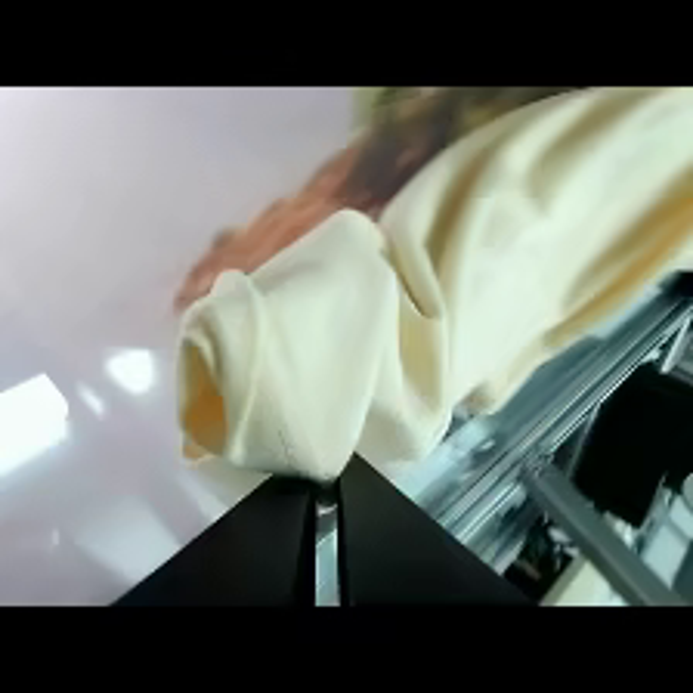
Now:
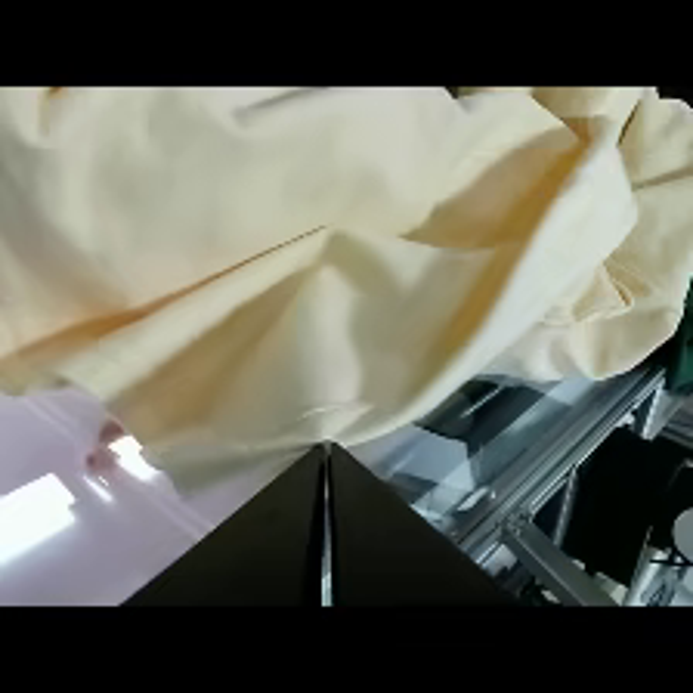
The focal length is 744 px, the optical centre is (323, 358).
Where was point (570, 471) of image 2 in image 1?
[593, 407]
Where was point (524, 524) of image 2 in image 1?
[543, 463]
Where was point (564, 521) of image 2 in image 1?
[579, 453]
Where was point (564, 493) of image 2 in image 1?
[584, 428]
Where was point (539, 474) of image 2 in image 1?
[561, 411]
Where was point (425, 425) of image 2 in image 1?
hidden
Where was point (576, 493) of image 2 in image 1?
[595, 430]
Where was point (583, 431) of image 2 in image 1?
[608, 367]
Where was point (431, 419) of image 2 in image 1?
hidden
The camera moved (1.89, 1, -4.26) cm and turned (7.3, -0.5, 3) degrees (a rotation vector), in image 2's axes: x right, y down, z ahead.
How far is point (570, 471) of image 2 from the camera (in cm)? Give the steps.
Match in image 1: (593, 407)
Lens distortion: small
Corrected for the turn = (593, 407) rotated by (-7.3, 0.5, -3) degrees = (609, 489)
Disparity in x = 609 - 570 = 39 px
Pixels from centre = 609 - 323 = 286 px
Depth = (focal length × move right - pixels from centre × move ahead) / disparity = (744 × 1.89 - 286 × (-4.26)) / 39 = (1406.16 - (-1218.36)) / 39 = 2624.52 / 39 = 67.3 cm
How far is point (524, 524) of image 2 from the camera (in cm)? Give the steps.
Match in image 1: (543, 463)
Lens distortion: small
Corrected for the turn = (543, 463) rotated by (-7.3, 0.5, -3) degrees = (564, 550)
Disparity in x = 564 - 524 = 40 px
Pixels from centre = 564 - 323 = 241 px
Depth = (focal length × move right - pixels from centre × move ahead) / disparity = (744 × 1.89 - 241 × (-4.26)) / 40 = (1406.16 - (-1026.66)) / 40 = 2432.82 / 40 = 60.8 cm
